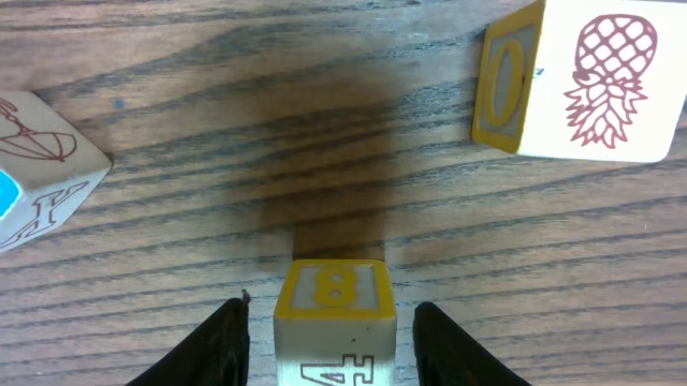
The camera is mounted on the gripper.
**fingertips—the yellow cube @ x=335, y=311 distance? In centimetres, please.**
roughly 1.2 cm

